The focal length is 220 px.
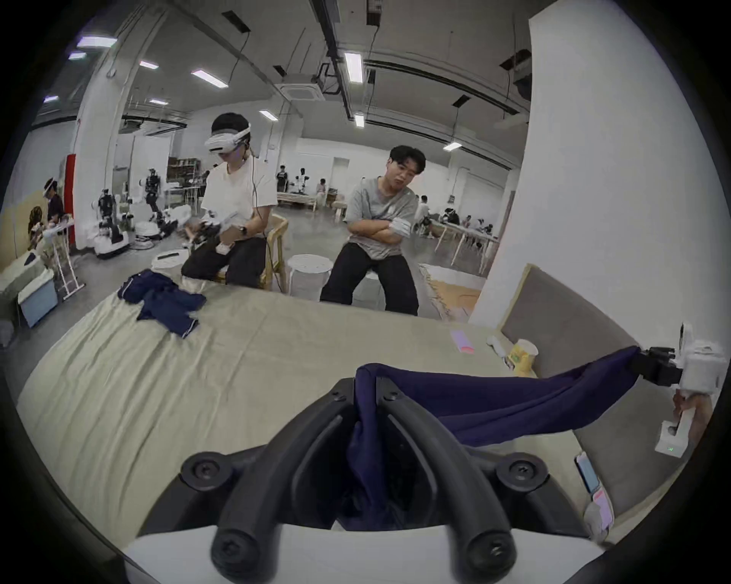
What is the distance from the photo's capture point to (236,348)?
0.562 meters

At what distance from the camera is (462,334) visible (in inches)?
35.49

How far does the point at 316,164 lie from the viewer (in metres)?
6.877

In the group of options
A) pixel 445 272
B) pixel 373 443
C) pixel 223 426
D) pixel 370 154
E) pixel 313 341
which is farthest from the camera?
pixel 370 154

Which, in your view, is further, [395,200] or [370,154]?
[370,154]

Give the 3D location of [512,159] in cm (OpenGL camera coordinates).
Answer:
(539.7, 491.9, -581.1)

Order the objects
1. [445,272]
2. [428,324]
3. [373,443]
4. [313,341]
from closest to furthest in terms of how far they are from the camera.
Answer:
[373,443], [313,341], [428,324], [445,272]

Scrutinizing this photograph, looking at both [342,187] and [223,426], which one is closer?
[223,426]

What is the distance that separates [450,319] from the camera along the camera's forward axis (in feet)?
6.470

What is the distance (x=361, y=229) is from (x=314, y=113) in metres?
7.978

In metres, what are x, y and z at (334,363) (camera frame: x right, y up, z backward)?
(-0.092, -0.209, -0.611)

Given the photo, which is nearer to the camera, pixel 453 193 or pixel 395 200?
pixel 395 200

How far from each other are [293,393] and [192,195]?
6.965 metres

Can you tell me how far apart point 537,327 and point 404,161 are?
1039 mm

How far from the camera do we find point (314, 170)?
22.858 ft

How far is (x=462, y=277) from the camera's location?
3.341m

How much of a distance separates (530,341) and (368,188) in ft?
3.942

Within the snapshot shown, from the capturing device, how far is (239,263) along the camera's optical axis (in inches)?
37.77

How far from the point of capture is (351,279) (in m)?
1.228

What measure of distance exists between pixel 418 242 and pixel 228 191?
5.205 metres

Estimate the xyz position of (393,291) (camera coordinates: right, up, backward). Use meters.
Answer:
(0.158, 0.010, -1.246)

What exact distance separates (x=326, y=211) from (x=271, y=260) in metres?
6.465

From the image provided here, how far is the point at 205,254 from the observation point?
0.947 m
